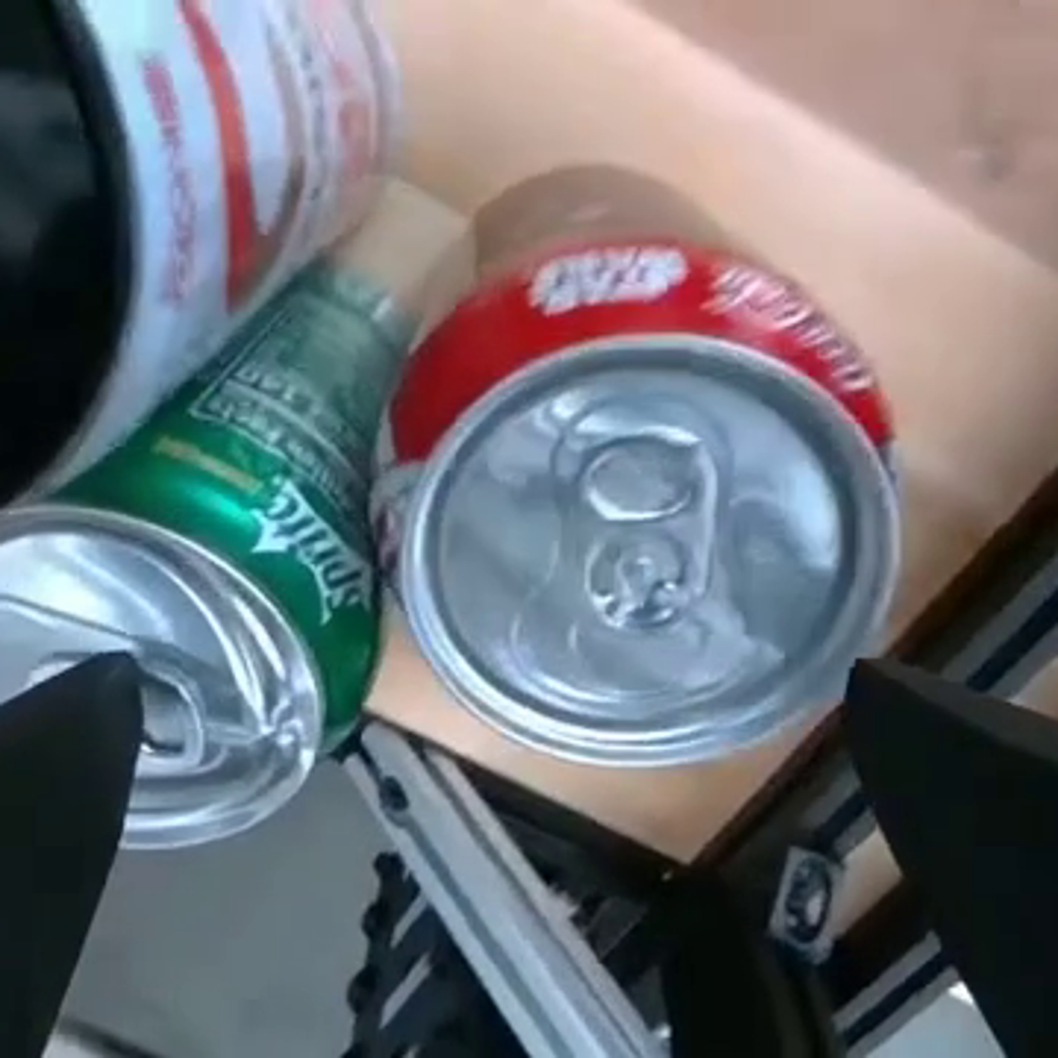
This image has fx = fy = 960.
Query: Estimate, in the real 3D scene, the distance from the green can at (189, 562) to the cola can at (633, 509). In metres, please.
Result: Around 0.053 m.
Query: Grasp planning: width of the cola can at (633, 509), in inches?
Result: Around 2.5 in.
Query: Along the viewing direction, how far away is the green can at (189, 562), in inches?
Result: Around 4.5 in.
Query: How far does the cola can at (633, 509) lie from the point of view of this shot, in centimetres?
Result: Around 10.9 cm.
